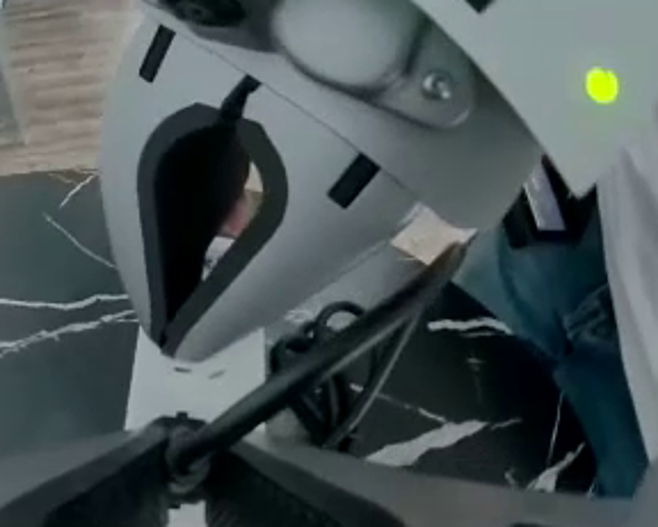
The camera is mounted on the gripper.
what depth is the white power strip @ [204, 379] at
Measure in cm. Estimated at 13 centimetres.
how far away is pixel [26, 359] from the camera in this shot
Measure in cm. Estimated at 12 centimetres.
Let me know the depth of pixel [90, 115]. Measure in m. 1.12 metres or so.
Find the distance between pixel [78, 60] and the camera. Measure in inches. About 51 inches from the camera.
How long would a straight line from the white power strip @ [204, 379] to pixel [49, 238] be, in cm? About 13 centimetres apart.
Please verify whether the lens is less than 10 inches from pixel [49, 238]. Yep
